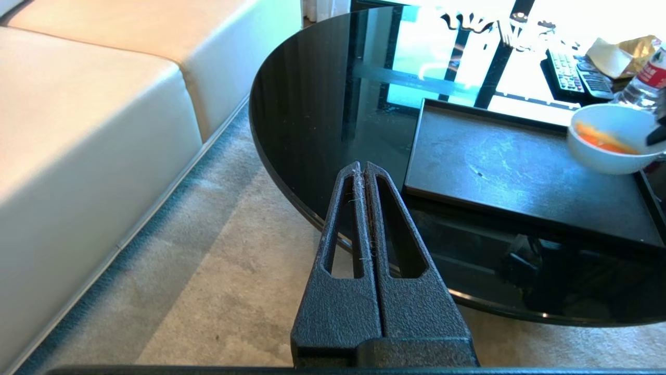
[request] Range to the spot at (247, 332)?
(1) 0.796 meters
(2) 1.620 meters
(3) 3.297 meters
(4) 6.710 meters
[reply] (1)
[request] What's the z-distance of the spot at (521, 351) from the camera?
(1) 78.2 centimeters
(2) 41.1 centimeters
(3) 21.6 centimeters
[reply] (1)
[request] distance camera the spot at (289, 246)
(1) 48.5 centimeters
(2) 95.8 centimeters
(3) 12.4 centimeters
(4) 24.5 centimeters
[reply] (2)
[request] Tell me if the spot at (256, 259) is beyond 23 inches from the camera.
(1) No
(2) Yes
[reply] (2)
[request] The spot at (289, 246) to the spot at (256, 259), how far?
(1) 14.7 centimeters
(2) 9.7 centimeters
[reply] (2)
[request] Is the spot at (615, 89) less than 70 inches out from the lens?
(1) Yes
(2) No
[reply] (1)
